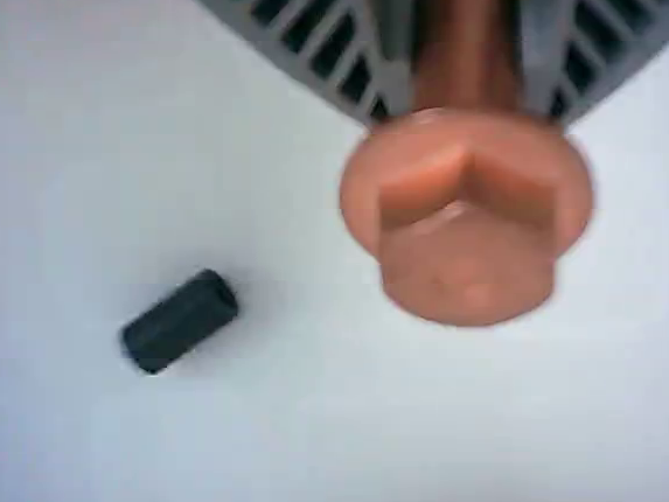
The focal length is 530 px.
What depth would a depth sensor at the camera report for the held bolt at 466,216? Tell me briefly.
Maybe 6.7 centimeters.
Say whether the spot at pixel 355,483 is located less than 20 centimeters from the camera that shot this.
no
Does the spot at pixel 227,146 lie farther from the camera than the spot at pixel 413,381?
yes
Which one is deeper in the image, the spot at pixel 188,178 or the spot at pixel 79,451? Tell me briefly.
The spot at pixel 188,178 is further.
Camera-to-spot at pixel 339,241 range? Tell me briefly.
The camera is 36.9 centimeters from the spot at pixel 339,241.
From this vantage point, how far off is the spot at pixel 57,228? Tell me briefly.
38.2 centimeters.
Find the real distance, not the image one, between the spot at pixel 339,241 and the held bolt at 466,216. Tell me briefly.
Somewhere around 30.3 centimeters.
